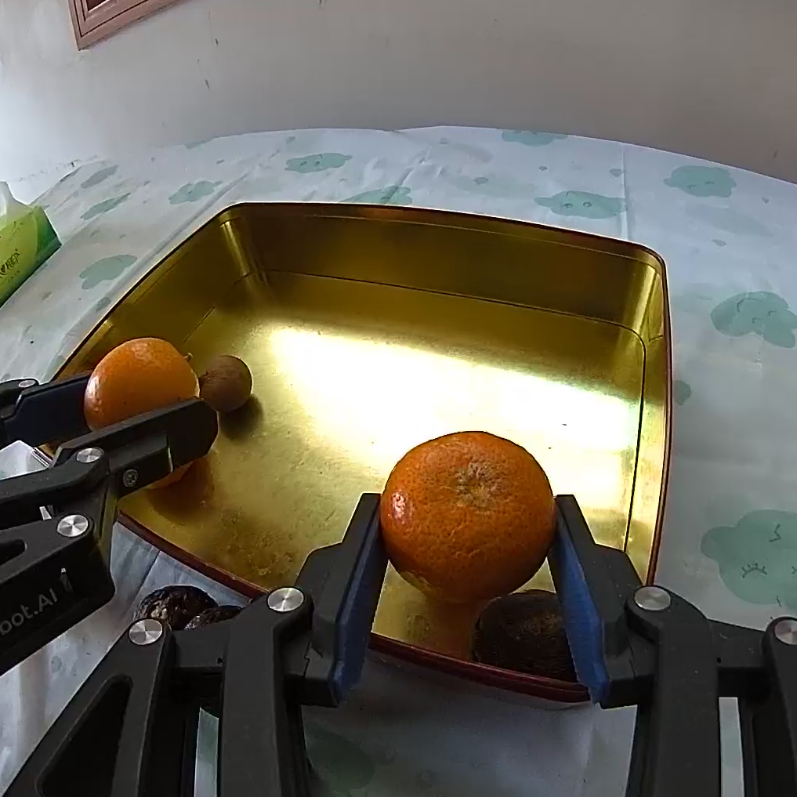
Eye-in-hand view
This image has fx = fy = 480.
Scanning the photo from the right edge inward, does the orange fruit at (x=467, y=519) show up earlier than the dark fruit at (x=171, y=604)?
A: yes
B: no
A

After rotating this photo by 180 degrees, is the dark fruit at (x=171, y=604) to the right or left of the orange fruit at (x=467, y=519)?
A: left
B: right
B

